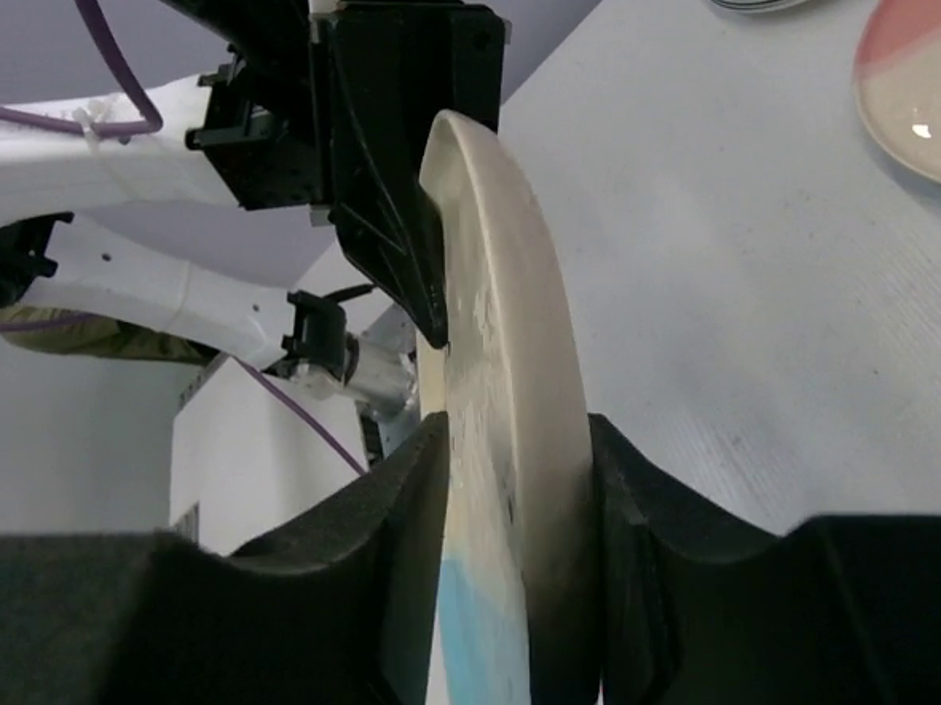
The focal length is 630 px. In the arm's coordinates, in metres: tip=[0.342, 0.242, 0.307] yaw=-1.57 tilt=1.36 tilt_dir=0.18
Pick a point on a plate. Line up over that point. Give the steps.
Plate: at (937, 59)
Spot straight below the gripper: (860, 545)
Gap right in the image ≈ 0.120 m
Gap up in the image ≈ 0.288 m
Image right, in the arm's axes = (cos(yaw), sin(yaw)) = (cos(-1.57), sin(-1.57)) = (0.001, -1.000)
Image up, in the arm's axes = (-sin(yaw), cos(yaw)) = (1.000, 0.001)
Move = gap right · image right + gap up · image up = 0.120 · (0.001, -1.000) + 0.288 · (1.000, 0.001) = (0.288, -0.120) m
New position = tip + move = (0.342, 0.242) + (0.288, -0.120) = (0.630, 0.122) m
Length of the move = √(0.288² + (-0.120)²) = 0.312 m
Lined up before moving (within 0.02 m)? 0.312 ≥ 0.02, so no
